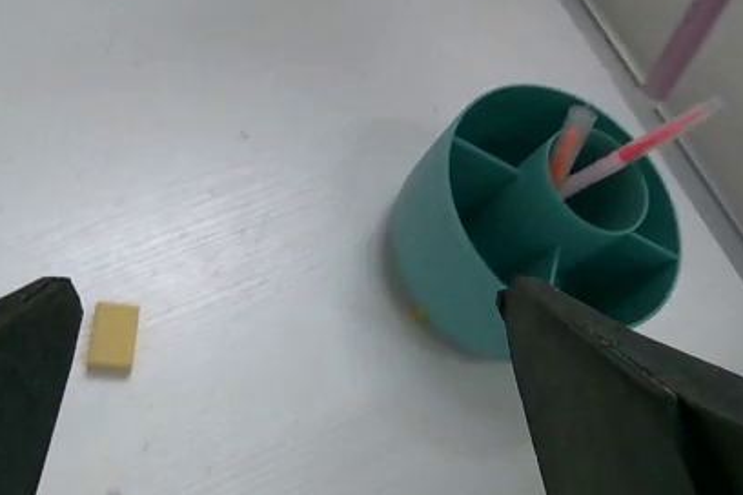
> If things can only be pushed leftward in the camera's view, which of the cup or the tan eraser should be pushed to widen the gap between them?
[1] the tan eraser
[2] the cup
1
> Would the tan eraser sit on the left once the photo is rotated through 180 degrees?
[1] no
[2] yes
1
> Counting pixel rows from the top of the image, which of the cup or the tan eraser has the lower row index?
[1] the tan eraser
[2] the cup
2
